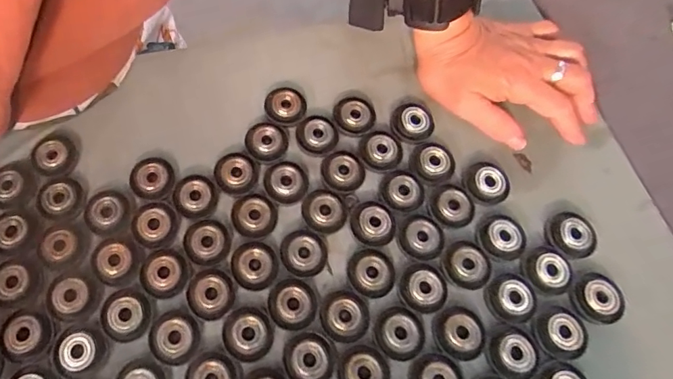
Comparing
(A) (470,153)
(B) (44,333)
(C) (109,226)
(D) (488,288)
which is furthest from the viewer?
(A) (470,153)

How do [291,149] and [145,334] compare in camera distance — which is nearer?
[145,334]

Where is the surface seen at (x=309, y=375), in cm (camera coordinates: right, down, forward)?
(-1.9, 11.2, 31.4)

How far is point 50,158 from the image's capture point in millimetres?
322

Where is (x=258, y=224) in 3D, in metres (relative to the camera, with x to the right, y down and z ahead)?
(-0.056, 0.024, 0.337)

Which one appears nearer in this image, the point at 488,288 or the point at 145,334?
the point at 145,334

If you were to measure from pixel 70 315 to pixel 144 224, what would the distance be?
73 millimetres

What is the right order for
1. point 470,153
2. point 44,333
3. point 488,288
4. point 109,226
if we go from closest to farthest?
1. point 44,333
2. point 109,226
3. point 488,288
4. point 470,153

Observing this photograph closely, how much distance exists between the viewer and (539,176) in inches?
15.79

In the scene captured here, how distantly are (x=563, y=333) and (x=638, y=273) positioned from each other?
75mm

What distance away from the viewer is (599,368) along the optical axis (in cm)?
35.1

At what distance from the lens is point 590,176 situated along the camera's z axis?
1.366 feet

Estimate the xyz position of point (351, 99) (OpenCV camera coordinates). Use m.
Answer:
(0.010, -0.072, 0.386)

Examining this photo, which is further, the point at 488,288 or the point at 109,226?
the point at 488,288

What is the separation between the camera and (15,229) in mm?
301

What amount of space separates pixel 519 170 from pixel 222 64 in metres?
0.248

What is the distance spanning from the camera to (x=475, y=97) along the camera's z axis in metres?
0.381

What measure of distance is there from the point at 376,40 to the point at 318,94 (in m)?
0.072

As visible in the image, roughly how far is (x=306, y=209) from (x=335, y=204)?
0.068 feet

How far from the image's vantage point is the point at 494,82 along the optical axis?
376mm

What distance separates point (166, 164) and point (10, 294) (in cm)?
13.0

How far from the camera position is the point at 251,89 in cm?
38.8

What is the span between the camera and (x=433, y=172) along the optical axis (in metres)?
0.378
